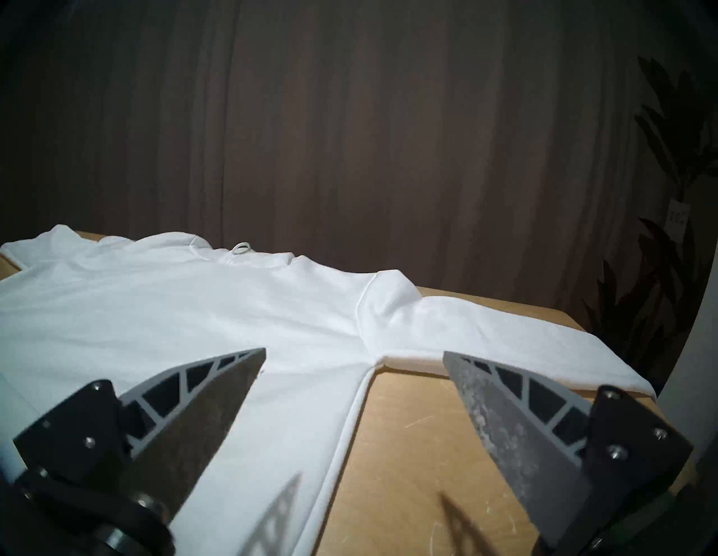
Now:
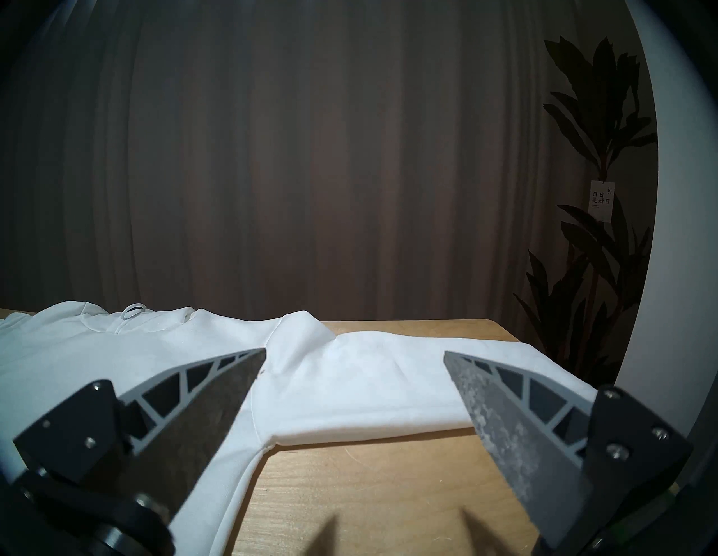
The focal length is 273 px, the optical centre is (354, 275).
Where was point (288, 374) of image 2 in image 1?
[387, 317]
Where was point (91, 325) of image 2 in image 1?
[201, 255]
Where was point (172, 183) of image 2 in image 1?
[266, 144]
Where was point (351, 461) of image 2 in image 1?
[446, 390]
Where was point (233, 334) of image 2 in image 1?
[334, 282]
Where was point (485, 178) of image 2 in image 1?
[572, 177]
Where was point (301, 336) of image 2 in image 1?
[396, 290]
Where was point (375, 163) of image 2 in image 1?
[463, 145]
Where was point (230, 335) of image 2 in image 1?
[331, 281]
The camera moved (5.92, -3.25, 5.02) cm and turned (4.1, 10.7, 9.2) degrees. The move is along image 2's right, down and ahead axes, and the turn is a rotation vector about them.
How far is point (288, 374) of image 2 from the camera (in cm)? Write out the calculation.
Same point in image 1: (387, 317)
Lens distortion: small
Corrected for the turn = (387, 317) rotated by (-4.1, -10.7, -9.2) degrees = (344, 335)
Disparity in x = 344 - 288 = 56 px
Pixels from centre = 344 - 354 = -10 px
Depth = (focal length * move right - pixels from centre * move ahead) / disparity = (273 * 5.92 - (-10) * 5.02) / 56 = (1616.16 - (-50.2)) / 56 = 1666.36 / 56 = 29.8 cm
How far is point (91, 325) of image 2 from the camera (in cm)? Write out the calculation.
Same point in image 1: (201, 255)
Lens distortion: too large to triangulate
Depth ~ 37.0 cm
